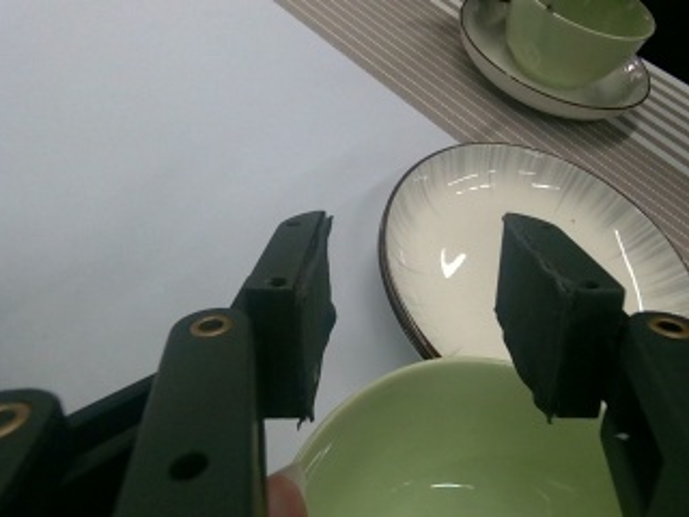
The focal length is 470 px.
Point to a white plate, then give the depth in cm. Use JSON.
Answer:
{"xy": [575, 225], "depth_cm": 28.7}

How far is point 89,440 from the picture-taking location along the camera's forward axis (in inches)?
2.69

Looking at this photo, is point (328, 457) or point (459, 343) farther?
point (459, 343)

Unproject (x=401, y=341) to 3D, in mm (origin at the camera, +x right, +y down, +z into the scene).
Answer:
(30, 43, 241)

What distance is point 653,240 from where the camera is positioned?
26.6 centimetres

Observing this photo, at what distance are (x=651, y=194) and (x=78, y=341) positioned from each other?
0.391 meters

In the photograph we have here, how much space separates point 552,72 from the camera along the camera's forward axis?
0.377 metres

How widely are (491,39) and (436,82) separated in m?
0.090

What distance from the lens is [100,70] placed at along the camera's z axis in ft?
1.062

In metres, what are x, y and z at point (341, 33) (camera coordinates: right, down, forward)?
(-0.002, -0.193, 0.400)

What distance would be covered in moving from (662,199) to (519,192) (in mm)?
147

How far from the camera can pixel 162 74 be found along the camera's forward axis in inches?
13.09

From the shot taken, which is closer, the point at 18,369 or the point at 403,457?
the point at 403,457

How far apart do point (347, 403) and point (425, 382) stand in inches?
1.03

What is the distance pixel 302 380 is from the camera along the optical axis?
0.266 feet

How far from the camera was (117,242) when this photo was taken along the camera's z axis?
25.0 centimetres

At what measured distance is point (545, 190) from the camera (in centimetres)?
29.2

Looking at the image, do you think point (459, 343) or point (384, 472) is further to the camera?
point (459, 343)
